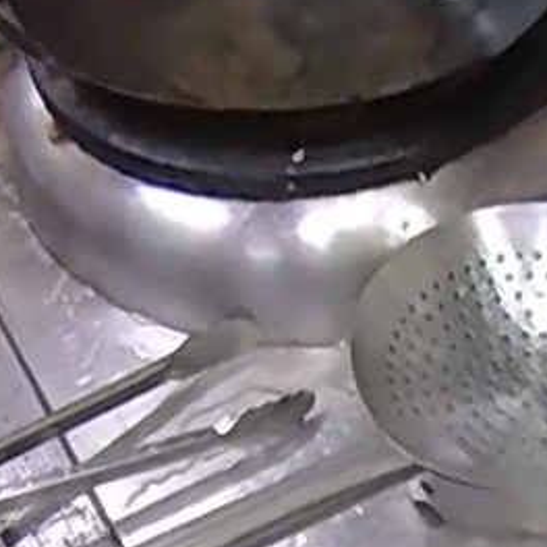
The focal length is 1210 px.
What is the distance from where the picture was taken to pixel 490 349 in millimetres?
839

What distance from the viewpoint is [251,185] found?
880 millimetres

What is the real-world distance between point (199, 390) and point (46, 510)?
145 mm

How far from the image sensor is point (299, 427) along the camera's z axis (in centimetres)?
84.3

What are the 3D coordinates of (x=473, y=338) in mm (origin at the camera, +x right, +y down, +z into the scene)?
(140, 46, 841)

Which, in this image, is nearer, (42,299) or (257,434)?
(257,434)

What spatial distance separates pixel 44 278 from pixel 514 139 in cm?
38.8

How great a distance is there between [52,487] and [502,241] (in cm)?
35.0

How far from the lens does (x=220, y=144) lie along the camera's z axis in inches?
34.67

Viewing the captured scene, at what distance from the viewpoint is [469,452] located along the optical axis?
2.545 feet

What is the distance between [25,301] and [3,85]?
266mm

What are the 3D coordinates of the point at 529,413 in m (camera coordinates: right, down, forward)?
(0.172, 0.094, 0.805)

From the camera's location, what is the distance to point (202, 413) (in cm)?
87.4

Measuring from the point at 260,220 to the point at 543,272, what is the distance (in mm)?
208

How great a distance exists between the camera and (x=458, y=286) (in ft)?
2.78

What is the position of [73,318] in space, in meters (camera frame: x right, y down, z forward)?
(-0.158, 0.035, 0.956)

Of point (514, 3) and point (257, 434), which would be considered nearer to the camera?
point (257, 434)

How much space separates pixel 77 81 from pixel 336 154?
0.21 m

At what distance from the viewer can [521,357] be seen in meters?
0.83

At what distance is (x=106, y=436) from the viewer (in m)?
0.85
